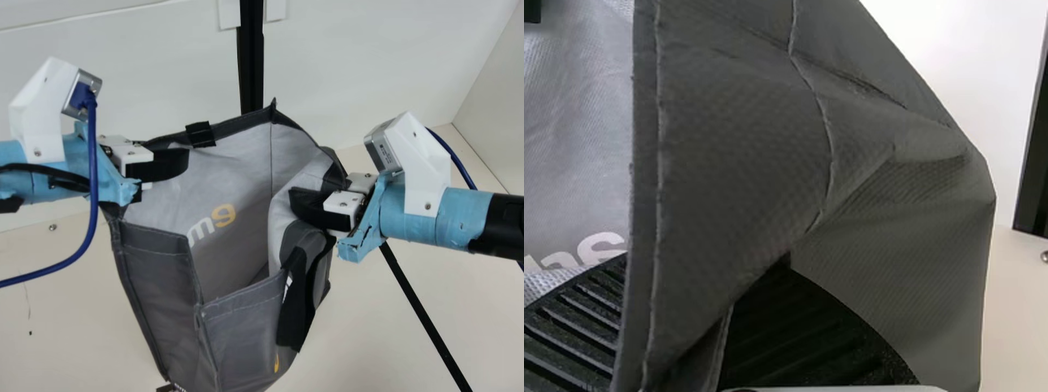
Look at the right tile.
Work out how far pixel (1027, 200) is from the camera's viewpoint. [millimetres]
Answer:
452 mm
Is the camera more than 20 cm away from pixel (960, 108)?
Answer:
yes
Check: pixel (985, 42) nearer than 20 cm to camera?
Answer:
no
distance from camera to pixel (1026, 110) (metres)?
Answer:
0.391 m
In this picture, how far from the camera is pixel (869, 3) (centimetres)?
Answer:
39.4 cm
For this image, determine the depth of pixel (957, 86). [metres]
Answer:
0.407 m
